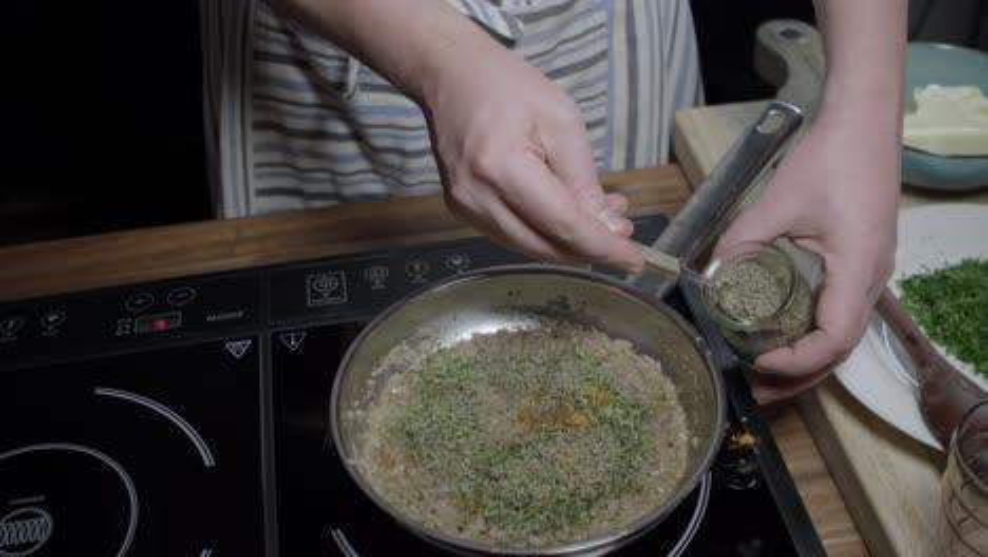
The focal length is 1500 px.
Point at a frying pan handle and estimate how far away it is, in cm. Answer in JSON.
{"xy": [723, 190], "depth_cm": 91.7}
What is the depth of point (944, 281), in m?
0.964
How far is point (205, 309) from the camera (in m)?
0.937
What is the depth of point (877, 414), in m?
0.853
